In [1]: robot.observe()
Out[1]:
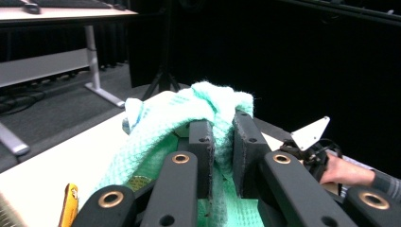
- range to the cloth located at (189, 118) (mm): 96
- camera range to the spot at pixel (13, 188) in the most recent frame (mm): 377
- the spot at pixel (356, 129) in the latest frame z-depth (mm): 1104
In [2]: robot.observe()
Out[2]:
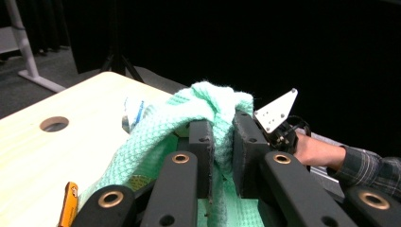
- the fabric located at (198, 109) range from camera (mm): 99
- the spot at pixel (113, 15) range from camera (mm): 1393
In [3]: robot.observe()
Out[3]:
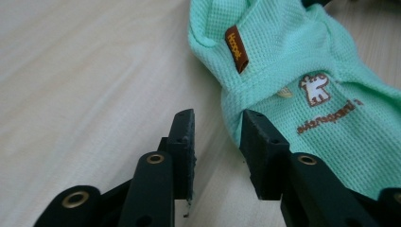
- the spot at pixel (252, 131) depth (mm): 85
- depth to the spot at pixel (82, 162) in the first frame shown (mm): 448
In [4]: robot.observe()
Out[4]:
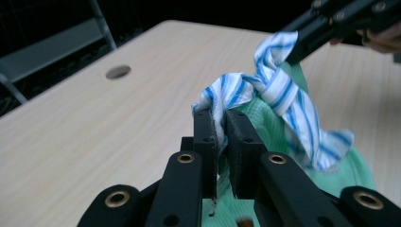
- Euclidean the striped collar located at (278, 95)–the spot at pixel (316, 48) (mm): 88
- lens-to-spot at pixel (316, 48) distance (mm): 164
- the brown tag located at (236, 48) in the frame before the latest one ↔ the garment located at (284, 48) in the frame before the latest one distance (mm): 32
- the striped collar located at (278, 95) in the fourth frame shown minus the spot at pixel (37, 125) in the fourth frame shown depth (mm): -207
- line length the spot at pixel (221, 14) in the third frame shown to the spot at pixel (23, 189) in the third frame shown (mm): 156
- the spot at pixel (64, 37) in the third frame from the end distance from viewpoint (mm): 2129
